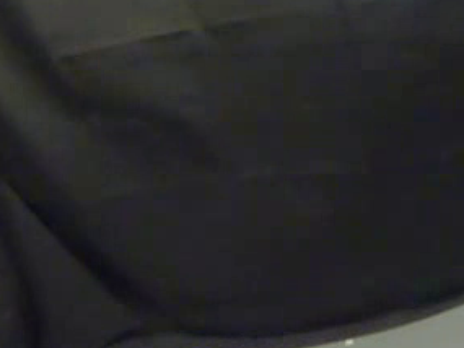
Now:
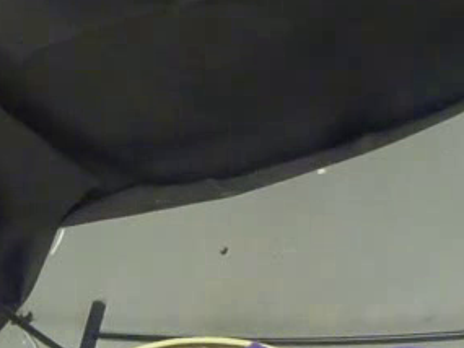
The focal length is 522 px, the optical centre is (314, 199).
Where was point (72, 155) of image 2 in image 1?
[119, 295]
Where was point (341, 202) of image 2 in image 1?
out of view
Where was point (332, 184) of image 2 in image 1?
out of view
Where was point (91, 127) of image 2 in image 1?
[141, 273]
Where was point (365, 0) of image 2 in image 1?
[407, 187]
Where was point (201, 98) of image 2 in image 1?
[246, 262]
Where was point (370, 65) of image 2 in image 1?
[405, 246]
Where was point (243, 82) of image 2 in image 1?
[287, 251]
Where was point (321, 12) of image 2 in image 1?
[366, 195]
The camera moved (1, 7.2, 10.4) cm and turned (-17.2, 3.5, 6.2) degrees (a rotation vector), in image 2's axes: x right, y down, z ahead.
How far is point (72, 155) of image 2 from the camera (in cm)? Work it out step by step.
In image 1: (119, 295)
Lens distortion: too large to triangulate
Depth by eye: about 110.7 cm
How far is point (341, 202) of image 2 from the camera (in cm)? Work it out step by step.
In image 1: out of view, so can't triangulate
Depth by eye: about 123.3 cm
